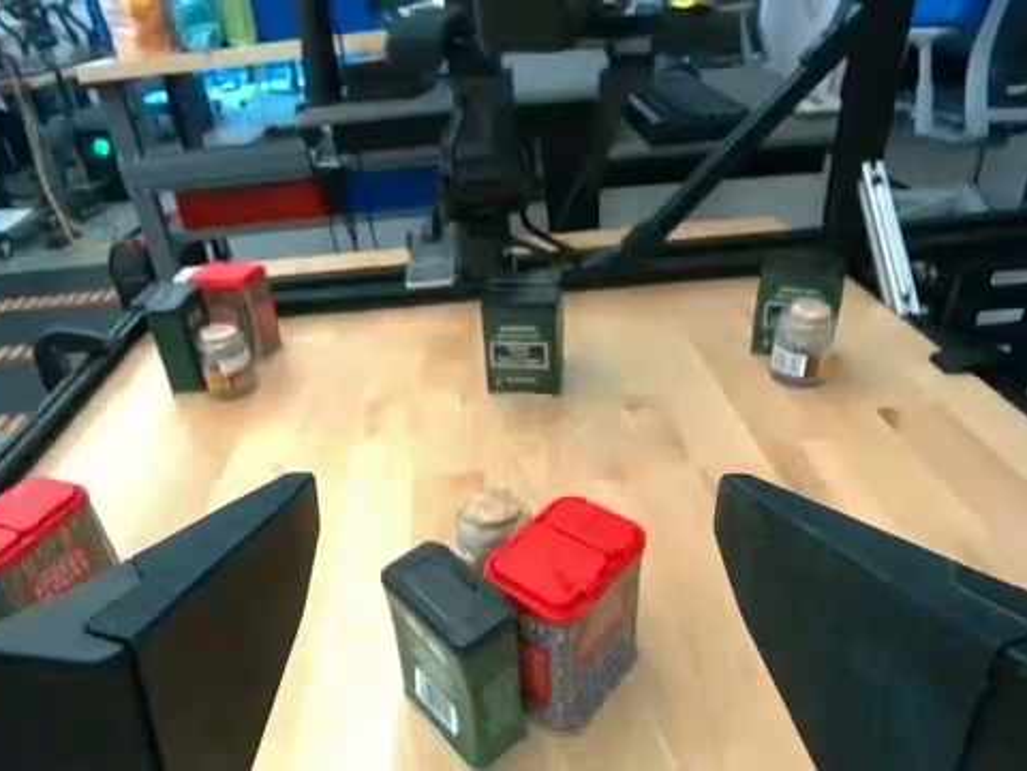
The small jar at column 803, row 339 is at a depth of 50.9 cm.
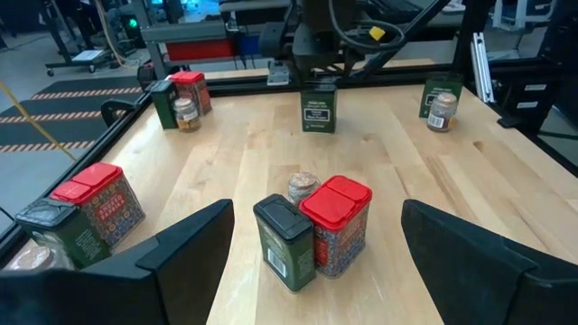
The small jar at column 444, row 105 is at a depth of 47.8 cm.
